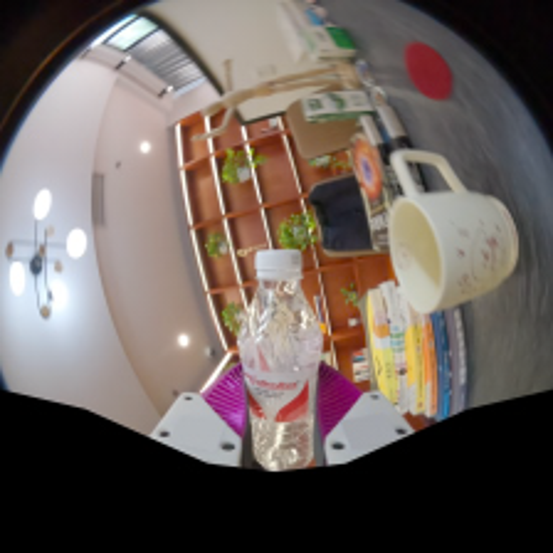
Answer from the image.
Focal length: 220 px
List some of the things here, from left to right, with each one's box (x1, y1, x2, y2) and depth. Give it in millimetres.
1. wooden shelf: [178, 114, 395, 380], 2383 mm
2. green potted plant: [205, 232, 230, 257], 2335 mm
3. green potted plant: [222, 148, 267, 185], 2138 mm
4. green potted plant: [222, 301, 242, 336], 2448 mm
5. green potted plant: [279, 212, 318, 252], 2138 mm
6. book: [301, 89, 373, 123], 294 mm
7. green potted plant: [309, 156, 351, 173], 1994 mm
8. green potted plant: [341, 281, 358, 306], 2391 mm
9. book: [351, 348, 373, 383], 1968 mm
10. book: [365, 289, 397, 405], 291 mm
11. book: [378, 281, 410, 415], 276 mm
12. book: [397, 286, 425, 415], 251 mm
13. book: [422, 314, 437, 417], 229 mm
14. book: [430, 311, 452, 420], 222 mm

